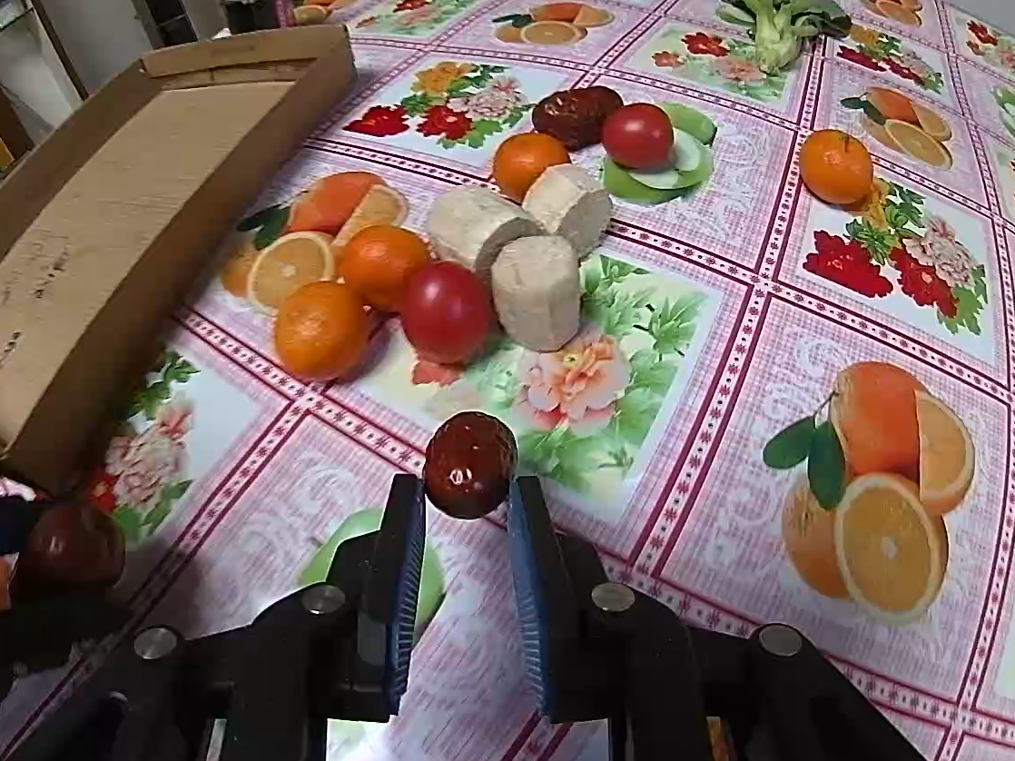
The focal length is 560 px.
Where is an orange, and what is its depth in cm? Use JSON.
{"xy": [322, 327], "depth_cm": 17.7}
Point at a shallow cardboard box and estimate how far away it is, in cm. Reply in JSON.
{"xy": [25, 340], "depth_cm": 22.9}
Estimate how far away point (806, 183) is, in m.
0.211
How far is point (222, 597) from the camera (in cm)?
15.1
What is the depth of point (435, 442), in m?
0.128
